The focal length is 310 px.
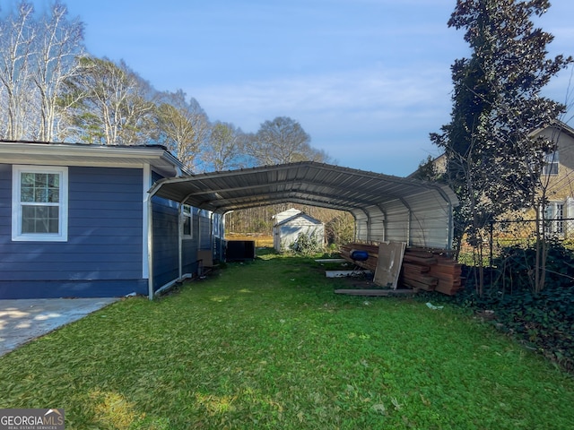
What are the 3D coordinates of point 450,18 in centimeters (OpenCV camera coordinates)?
(483, -581, 912)

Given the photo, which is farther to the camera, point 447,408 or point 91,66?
point 91,66

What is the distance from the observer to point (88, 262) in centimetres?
593

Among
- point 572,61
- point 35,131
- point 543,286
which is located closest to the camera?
point 543,286

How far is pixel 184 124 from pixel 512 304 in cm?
2598

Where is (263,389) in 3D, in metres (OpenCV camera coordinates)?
(-0.20, 1.47, 2.61)

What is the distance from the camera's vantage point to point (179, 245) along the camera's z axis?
7820mm

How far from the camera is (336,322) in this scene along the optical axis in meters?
4.45

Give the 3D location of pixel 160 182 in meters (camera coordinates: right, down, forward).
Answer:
(-2.33, -0.60, 5.67)

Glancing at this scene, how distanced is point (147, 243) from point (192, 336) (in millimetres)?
2795

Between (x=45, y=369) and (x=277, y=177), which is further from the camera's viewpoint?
(x=277, y=177)

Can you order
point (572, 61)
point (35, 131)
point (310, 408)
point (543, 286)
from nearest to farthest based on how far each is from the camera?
1. point (310, 408)
2. point (543, 286)
3. point (572, 61)
4. point (35, 131)

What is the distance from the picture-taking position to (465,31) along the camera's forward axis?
8922 mm

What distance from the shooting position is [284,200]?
43.2 feet

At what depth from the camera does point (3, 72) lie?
677 inches

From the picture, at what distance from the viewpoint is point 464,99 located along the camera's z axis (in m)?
8.47

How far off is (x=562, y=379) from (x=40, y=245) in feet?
25.9

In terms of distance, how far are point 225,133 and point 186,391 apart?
2823cm

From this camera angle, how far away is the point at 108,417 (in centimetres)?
223

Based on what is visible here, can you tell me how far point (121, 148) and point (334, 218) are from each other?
50.9 ft

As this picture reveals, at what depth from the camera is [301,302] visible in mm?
5836

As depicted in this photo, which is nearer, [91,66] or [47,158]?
[47,158]

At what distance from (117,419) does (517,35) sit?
439 inches
